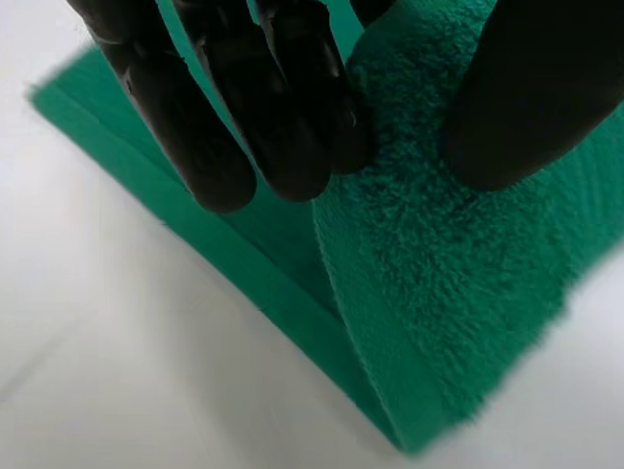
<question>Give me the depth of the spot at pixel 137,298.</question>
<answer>The depth is 23 centimetres.</answer>
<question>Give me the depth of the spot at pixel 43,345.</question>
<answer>The depth is 23 centimetres.</answer>
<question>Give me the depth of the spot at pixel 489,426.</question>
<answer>The depth is 17 centimetres.</answer>
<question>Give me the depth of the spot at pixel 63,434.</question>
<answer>The depth is 21 centimetres.</answer>
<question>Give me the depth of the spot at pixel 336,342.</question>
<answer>The depth is 21 centimetres.</answer>
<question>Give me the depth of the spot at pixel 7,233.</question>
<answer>The depth is 26 centimetres.</answer>
